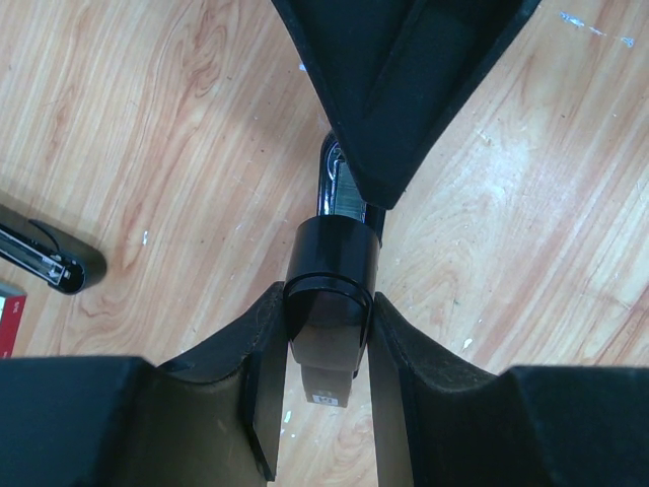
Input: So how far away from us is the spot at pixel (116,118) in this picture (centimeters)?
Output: 26.0 centimeters from the camera.
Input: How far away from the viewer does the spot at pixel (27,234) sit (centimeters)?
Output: Roughly 24.9 centimeters.
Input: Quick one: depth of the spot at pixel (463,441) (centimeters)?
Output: Roughly 4.8 centimeters.
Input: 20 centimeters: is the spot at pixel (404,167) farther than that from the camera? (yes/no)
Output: no
